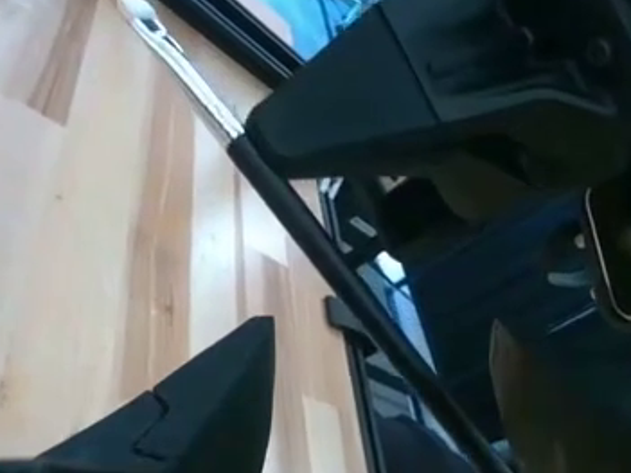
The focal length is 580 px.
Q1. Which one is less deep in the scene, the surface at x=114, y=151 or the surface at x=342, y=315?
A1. the surface at x=114, y=151

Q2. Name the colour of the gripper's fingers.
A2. Black

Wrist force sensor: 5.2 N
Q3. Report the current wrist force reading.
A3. The wrist force sensor reads 5.2 N.

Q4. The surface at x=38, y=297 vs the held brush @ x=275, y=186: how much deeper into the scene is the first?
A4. 15.6 centimeters

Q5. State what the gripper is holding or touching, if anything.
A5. A thin brush

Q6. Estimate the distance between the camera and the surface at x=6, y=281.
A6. 25.9 centimeters

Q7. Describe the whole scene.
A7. The view is tilted, with a light wooden surface made of joined strips filling the left side. A slim brush with a black handle and a silver metal section runs diagonally across the view, next to black gripper parts. Dark, cluttered shapes and some blue areas are visible on the right and at the top.

